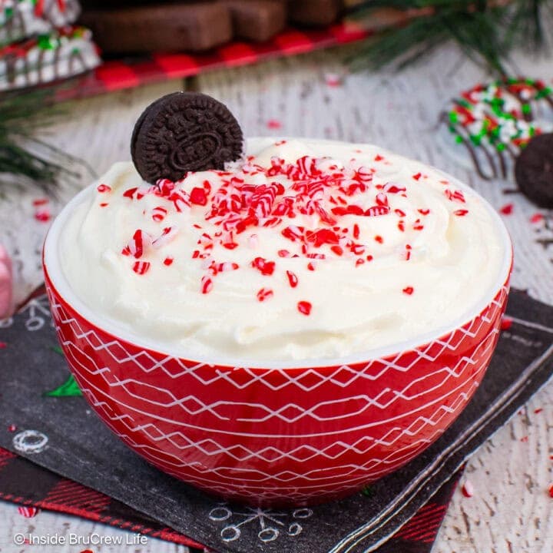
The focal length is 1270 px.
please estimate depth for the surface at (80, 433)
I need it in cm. Roughly 53.0 cm.
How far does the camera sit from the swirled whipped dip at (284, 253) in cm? Roughly 45.0 cm.
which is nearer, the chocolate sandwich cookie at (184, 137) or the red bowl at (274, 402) The red bowl.
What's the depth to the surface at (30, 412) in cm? Roughly 54.3 cm.
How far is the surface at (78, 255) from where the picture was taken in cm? Roughly 47.0 cm.
